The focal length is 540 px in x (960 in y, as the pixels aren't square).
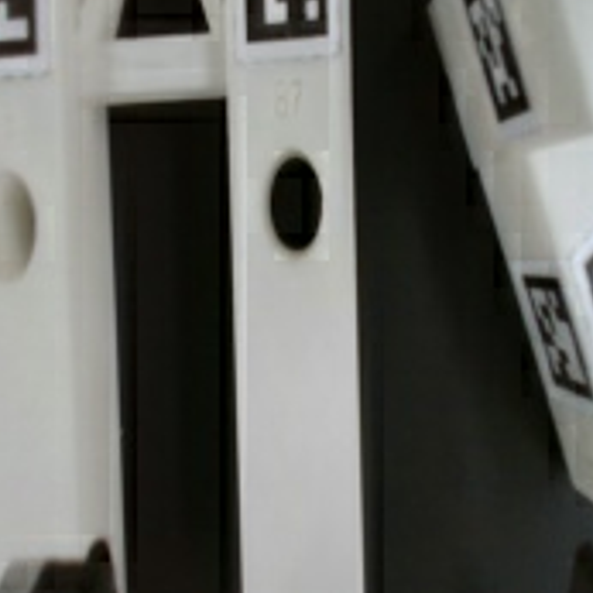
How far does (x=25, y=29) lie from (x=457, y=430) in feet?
0.437

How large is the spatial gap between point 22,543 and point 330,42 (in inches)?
4.10

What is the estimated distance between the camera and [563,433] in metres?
0.160

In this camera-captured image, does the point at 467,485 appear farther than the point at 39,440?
Yes

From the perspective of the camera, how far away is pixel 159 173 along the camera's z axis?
0.539 ft

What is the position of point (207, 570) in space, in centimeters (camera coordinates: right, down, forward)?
(-2.7, 4.8, 16.7)

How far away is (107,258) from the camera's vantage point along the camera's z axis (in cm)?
16.2

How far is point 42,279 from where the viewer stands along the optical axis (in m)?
0.136

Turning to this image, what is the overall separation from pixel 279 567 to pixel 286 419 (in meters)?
0.021

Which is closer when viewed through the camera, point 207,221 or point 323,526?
point 323,526

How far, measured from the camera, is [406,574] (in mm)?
166

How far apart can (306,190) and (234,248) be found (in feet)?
0.110

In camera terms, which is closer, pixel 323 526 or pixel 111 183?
pixel 323 526

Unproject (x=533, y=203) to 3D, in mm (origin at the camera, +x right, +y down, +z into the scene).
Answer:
(60, -13, 137)

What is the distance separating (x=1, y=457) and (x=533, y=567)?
0.494 ft

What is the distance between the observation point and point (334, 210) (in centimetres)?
13.4

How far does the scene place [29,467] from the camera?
0.137 metres

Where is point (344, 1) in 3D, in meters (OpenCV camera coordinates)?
(0.012, -0.041, 0.133)

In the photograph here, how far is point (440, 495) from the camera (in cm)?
16.5

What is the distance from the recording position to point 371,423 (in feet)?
0.542

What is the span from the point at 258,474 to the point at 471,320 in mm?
71
